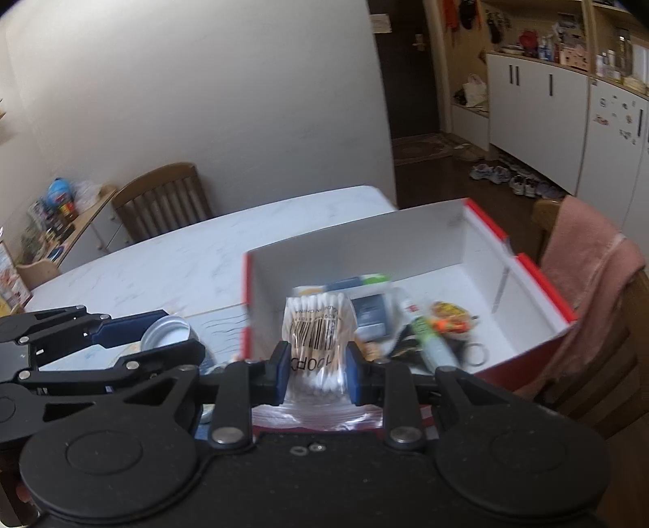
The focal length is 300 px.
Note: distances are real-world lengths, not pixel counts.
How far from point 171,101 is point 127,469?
1323mm

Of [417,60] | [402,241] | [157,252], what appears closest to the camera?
[402,241]

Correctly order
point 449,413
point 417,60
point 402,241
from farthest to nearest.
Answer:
point 417,60
point 402,241
point 449,413

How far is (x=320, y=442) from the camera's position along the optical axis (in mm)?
56

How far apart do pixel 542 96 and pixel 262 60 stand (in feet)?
5.54

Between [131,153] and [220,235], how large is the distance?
0.90 metres

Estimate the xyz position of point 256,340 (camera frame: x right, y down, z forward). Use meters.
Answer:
(-0.056, 0.057, 0.266)

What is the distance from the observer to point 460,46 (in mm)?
1919

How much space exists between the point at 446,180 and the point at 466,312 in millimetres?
2085

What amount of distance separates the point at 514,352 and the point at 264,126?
1.19 metres

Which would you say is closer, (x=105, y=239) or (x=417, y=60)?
(x=105, y=239)

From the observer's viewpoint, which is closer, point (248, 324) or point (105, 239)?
point (248, 324)

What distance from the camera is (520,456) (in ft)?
0.14

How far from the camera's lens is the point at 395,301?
33.9cm

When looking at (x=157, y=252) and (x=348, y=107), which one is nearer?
(x=157, y=252)

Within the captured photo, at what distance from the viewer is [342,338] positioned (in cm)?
14.4

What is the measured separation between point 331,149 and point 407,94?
188.3 centimetres

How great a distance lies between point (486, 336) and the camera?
1.003 feet

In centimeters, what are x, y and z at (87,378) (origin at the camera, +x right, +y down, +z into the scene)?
(-10.4, 4.5, 10.1)

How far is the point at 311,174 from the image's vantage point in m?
1.30

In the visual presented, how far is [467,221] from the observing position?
1.116 feet

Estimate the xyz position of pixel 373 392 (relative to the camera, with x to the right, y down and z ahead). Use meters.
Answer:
(0.018, 0.038, 0.095)

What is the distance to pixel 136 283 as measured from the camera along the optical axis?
0.54 meters
